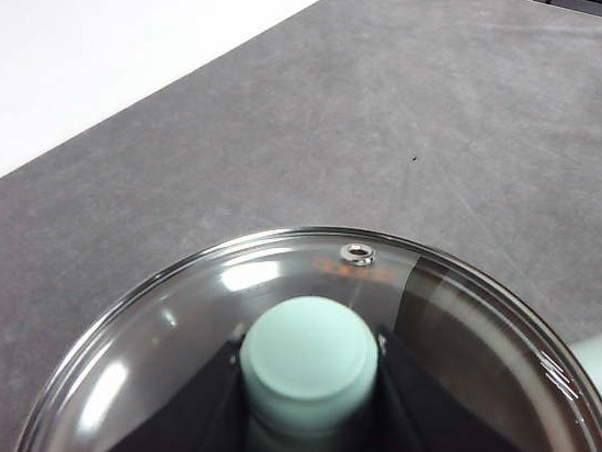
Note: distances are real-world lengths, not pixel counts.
If I drew a straight line from the spot at pixel (212, 286) to the spot at pixel (131, 244), how long would it be?

24.1 cm

Estimate depth: the spot at pixel (27, 174).

45.9 cm

how much further back is the spot at pixel (26, 122) compared to the spot at pixel (212, 286)

28.5 cm

Compare the depth of the spot at pixel (131, 244) and the spot at pixel (541, 40). Which is farther?

the spot at pixel (541, 40)

The spot at pixel (0, 300) — depth?

36.0 cm

How much distance separates the camera from the spot at pixel (8, 352)?

32.9 cm

So how far is the spot at pixel (27, 174) from the spot at pixel (0, 300)?

14.4 cm

